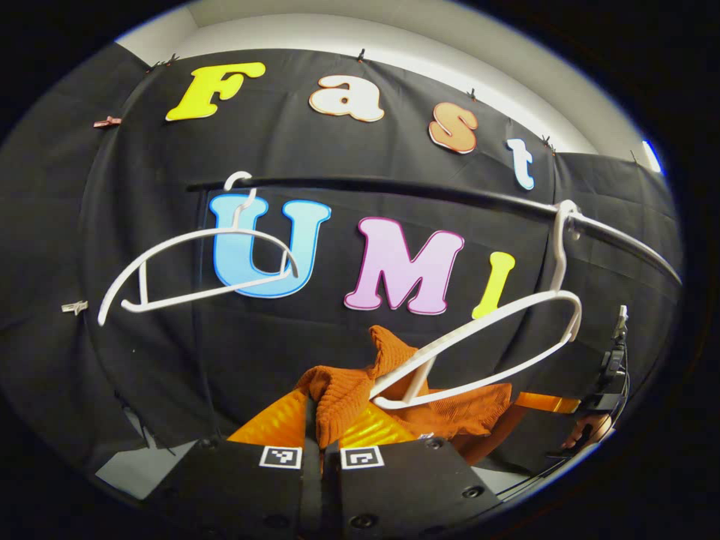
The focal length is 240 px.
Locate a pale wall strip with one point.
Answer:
(382, 41)

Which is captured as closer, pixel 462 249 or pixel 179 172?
pixel 179 172

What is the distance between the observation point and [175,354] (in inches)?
23.33

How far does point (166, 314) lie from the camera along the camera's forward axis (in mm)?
559

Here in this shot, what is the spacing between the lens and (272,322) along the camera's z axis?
668 mm

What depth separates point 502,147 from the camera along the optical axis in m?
0.740

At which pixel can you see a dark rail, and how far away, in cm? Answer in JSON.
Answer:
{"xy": [382, 184], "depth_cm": 21.7}

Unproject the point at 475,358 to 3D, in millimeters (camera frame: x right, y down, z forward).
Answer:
(541, 439, 930)

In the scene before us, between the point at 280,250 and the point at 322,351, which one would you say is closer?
the point at 280,250

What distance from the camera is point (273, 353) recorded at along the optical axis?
68.9cm

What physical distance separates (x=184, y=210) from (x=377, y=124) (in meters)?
0.655

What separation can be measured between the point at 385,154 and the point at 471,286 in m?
0.590

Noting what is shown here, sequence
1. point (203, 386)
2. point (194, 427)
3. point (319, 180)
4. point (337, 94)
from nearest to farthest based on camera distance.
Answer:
point (319, 180) → point (203, 386) → point (337, 94) → point (194, 427)

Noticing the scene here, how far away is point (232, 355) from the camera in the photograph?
654 mm

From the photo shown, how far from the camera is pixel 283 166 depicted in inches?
23.13

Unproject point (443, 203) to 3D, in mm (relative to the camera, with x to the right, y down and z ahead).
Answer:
(277, -241, 720)

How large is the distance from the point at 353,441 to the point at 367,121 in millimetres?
812

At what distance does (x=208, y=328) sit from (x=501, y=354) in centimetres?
127.6

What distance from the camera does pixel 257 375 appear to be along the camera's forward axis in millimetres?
693
